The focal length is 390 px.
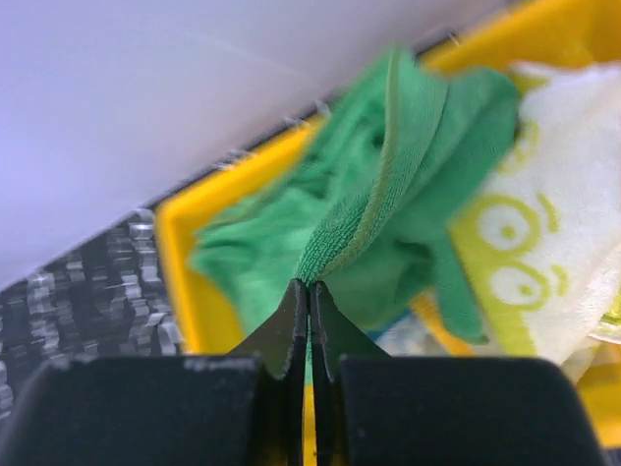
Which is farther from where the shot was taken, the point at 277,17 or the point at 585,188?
the point at 277,17

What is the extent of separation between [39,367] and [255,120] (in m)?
0.449

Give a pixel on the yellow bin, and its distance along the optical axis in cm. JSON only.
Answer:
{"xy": [182, 234], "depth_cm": 34.8}

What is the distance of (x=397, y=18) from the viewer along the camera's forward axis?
0.923ft

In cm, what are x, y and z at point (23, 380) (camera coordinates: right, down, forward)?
(-39.5, 20.3, 52.3)

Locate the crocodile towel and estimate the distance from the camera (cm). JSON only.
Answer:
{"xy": [545, 195], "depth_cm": 19.3}

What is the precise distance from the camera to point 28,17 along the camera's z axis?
0.200 metres

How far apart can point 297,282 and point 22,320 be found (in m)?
0.573

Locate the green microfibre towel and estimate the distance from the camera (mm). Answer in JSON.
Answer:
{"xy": [388, 166], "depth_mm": 150}

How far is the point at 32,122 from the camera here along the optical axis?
0.893 feet

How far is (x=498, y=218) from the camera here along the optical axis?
0.663 feet

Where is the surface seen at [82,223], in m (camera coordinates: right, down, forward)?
(-0.267, -0.011, 0.448)

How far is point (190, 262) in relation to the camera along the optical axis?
1.106 ft

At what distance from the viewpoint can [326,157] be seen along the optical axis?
274 millimetres

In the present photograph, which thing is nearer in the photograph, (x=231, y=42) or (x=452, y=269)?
(x=452, y=269)

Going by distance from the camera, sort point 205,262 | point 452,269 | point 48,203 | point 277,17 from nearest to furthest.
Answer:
1. point 452,269
2. point 277,17
3. point 205,262
4. point 48,203

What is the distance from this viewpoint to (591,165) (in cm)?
19.0

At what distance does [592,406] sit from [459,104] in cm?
17.9

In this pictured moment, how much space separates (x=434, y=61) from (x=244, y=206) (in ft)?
0.589

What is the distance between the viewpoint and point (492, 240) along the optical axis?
205 mm
